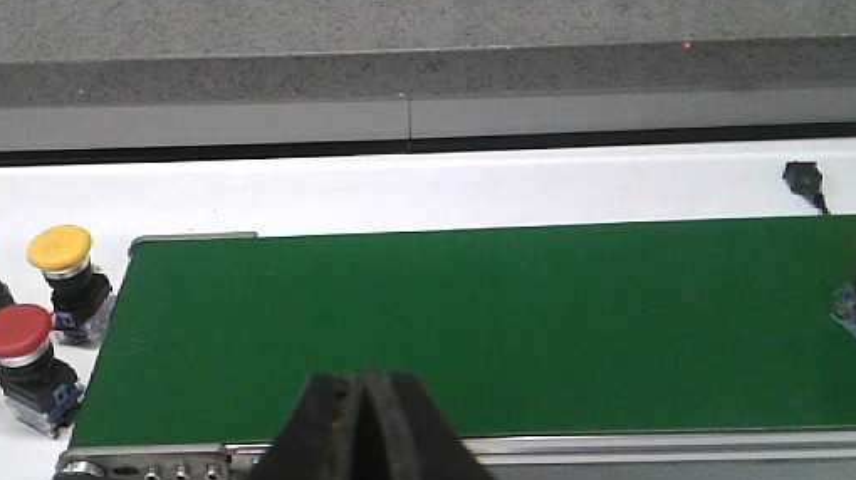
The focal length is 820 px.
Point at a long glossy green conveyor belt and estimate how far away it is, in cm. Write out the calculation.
Position in the image: (645, 326)
Opposite edges: (107, 340), (833, 321)
Span in pixels = sqrt((833 - 107)^2 + (340 - 321)^2) = 726 px
Physical span: about 38.1 cm
Depth = focal length * physical span / span in pixels = 820 * 38.1 / 726 = 43.0 cm
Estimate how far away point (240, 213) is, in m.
0.63
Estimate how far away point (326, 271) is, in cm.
47.8
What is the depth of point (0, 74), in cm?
63.9
